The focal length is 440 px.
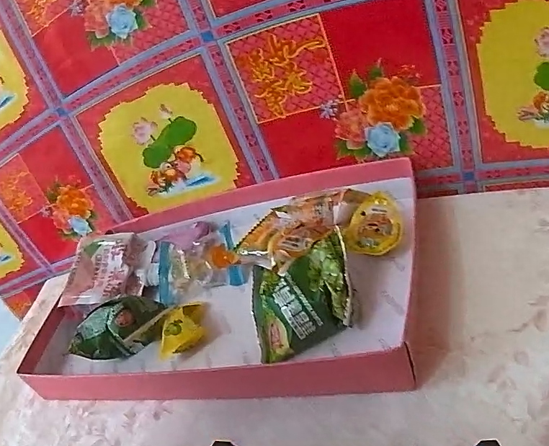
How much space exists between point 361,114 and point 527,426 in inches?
8.75

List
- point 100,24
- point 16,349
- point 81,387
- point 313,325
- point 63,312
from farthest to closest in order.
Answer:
point 16,349 > point 63,312 > point 100,24 > point 81,387 > point 313,325

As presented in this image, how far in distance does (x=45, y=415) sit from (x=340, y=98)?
309 millimetres

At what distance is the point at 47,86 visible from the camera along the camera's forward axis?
0.331m

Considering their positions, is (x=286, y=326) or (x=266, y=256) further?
(x=266, y=256)

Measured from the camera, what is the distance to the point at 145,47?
300mm

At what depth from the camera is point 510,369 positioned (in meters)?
0.172

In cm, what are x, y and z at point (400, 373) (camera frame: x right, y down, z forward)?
(5.4, 6.5, 17.8)

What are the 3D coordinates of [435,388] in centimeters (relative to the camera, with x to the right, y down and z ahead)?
(7.3, 7.4, 18.1)

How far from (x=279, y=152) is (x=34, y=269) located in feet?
1.116

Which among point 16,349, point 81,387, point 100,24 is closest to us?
point 81,387

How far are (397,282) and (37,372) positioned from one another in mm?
273

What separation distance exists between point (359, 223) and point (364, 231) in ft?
0.038

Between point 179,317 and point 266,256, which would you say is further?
point 266,256

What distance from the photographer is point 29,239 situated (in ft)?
1.461

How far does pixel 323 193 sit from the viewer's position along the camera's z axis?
0.309 metres

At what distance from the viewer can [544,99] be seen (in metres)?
0.247

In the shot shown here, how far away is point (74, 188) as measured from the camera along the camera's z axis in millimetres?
391

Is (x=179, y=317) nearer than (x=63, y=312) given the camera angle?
Yes

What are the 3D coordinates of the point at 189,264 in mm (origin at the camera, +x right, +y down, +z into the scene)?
(-60, 27, 309)

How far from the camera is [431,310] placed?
8.76 inches

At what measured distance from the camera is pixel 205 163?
1.148 feet

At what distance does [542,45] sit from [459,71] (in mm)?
58
